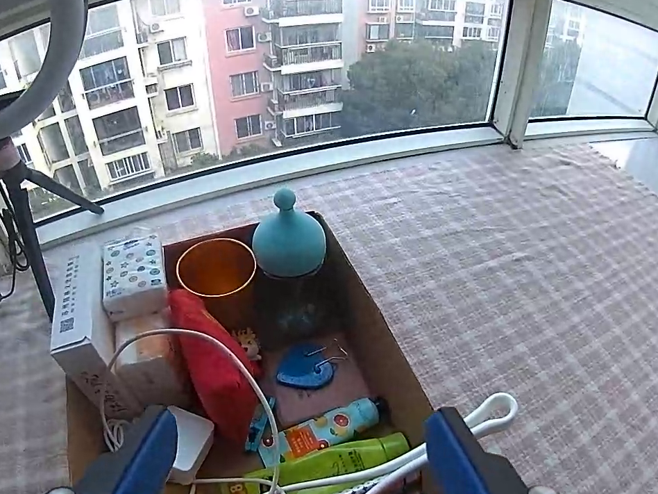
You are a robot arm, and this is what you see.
Question: Would a coin placed midway between the tripod at x=21, y=203 and the orange cup at x=215, y=272 be on the left of the orange cup at x=215, y=272 in the photo?
Answer: yes

Question: To shift a digital zoom from framing the tripod at x=21, y=203 to framing the orange cup at x=215, y=272, which horizontal direction must the view pan in the image, left or right?
Answer: right

